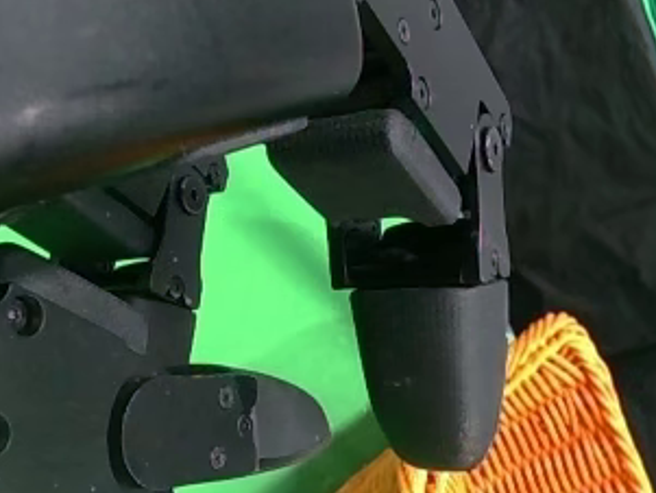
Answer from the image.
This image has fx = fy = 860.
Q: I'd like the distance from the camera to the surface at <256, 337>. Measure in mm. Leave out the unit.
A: 349
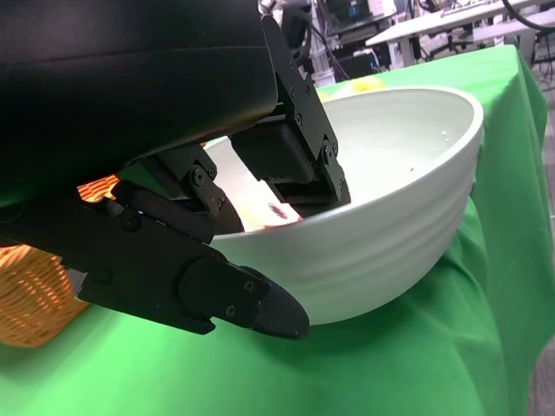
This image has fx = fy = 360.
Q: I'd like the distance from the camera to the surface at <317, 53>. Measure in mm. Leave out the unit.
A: 2694
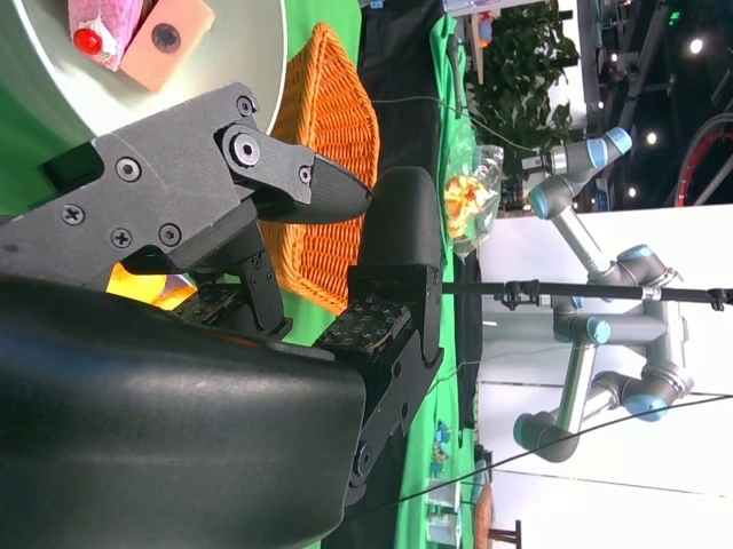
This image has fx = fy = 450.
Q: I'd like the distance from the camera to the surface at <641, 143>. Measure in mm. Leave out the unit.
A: 4518
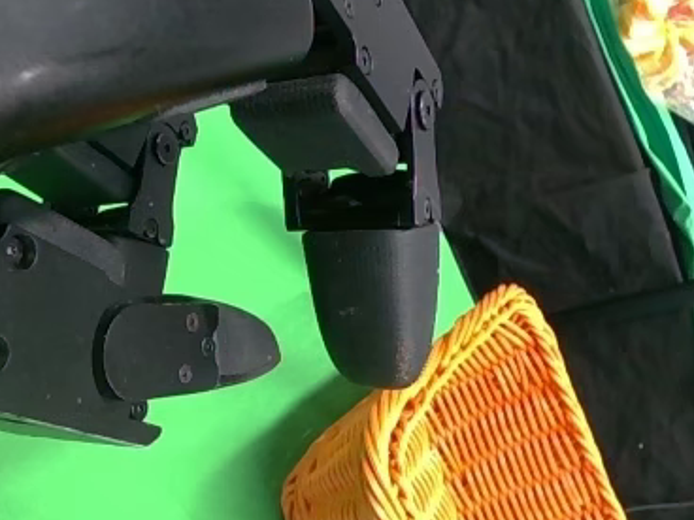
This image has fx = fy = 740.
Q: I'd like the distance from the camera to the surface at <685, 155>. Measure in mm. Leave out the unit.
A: 824
